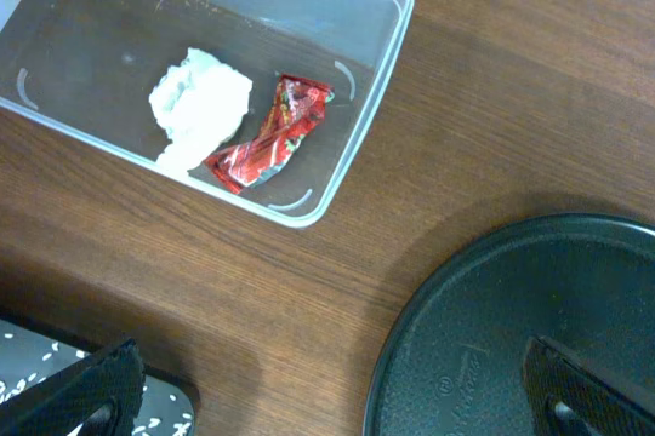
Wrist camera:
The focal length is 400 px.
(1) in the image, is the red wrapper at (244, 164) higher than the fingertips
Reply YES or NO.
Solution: YES
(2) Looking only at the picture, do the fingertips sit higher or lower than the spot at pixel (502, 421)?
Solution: higher
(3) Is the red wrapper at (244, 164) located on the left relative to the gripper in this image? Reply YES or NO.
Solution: YES
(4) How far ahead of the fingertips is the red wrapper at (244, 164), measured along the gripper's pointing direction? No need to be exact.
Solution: 0.21 meters
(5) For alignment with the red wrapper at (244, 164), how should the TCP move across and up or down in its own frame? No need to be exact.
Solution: 0.07 meters to the left, then 0.02 meters down
